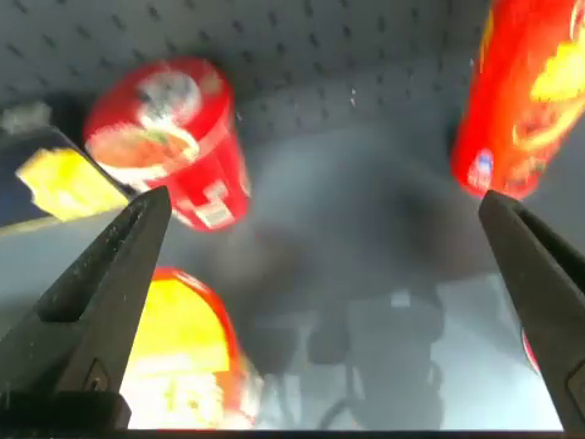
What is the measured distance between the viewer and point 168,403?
0.553ft

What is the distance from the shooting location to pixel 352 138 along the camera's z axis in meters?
0.35

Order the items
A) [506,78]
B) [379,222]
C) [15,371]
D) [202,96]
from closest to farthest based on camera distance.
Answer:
1. [15,371]
2. [506,78]
3. [202,96]
4. [379,222]

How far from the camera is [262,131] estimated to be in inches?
14.27

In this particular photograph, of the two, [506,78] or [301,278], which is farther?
[301,278]

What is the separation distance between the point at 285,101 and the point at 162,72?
0.338ft

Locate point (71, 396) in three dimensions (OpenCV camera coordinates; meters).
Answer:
(-0.037, 0.030, 0.066)

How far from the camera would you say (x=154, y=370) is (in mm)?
177

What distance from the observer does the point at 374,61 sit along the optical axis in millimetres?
315

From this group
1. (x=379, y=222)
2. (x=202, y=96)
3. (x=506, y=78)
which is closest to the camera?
(x=506, y=78)

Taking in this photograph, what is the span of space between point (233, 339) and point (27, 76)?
0.25 m

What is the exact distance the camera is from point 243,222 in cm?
33.2

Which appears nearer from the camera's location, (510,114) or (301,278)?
(510,114)

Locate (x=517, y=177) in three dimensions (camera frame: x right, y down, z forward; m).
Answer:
(0.156, -0.029, 0.275)

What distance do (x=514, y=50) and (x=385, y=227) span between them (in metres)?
0.15

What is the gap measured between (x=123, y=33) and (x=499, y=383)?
334 mm

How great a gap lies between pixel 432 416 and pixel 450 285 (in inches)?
3.42

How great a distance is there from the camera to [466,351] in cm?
25.7

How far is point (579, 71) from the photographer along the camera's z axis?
19.6cm

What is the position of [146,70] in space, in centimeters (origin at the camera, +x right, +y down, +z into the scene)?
(-10.4, -10.6, 28.5)

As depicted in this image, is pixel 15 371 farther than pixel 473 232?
No

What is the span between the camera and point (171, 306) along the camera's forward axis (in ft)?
0.62

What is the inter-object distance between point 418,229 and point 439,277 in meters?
0.04
